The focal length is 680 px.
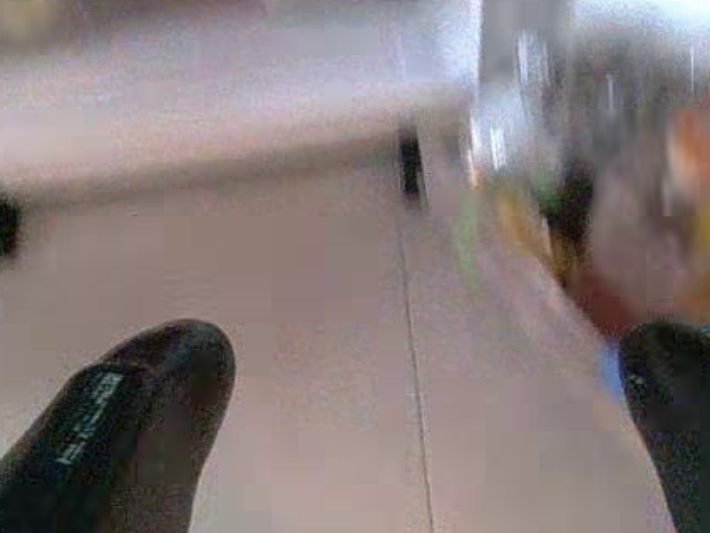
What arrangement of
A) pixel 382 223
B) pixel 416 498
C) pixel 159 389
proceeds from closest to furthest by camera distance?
1. pixel 159 389
2. pixel 416 498
3. pixel 382 223

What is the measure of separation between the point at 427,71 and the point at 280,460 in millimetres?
390

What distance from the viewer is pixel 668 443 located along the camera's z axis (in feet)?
0.292

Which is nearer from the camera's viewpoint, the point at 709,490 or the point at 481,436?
the point at 709,490

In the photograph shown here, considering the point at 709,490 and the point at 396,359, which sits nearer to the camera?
the point at 709,490

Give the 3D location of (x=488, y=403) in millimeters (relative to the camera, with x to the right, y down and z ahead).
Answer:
(120, 121, 603)

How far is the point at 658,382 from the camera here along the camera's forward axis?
0.295 ft

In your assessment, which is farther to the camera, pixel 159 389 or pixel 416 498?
pixel 416 498

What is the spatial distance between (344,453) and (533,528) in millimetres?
172

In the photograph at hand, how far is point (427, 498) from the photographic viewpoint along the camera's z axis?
22.59 inches

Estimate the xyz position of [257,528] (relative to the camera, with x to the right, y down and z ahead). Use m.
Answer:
(-0.083, 0.223, 0.578)

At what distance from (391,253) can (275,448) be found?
0.716ft

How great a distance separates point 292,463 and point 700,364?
555 millimetres

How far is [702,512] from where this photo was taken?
0.080m

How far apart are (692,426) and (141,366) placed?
2.64 inches

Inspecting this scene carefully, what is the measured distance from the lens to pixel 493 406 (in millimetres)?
601

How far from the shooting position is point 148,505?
0.231 feet

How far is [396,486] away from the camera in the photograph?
0.582 meters

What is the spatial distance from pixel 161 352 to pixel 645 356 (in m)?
0.065

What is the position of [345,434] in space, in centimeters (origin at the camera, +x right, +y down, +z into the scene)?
(-0.7, 15.0, 60.9)

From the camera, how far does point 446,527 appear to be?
1.840ft

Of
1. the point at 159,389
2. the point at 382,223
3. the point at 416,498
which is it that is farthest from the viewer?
the point at 382,223

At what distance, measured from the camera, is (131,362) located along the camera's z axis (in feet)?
0.270
